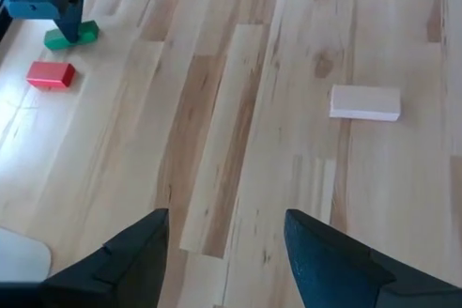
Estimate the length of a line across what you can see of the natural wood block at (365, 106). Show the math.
Actual size ≈ 3.2 cm
Edges: (364, 118), (367, 86)
Apparent size = √((367 − 364)² + (118 − 86)²) = 32 px
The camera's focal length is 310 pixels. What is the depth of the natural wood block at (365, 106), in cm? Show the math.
Depth = focal length × actual size ÷ apparent size = 310 × 3.2 ÷ 32 = 31.0 cm
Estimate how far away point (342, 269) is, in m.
0.072
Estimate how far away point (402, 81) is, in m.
0.305
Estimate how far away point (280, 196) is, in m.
0.292
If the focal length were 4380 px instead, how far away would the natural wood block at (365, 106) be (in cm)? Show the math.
Depth = focal length × actual size ÷ apparent size = 4380 × 3.2 ÷ 32 = 438.0 cm
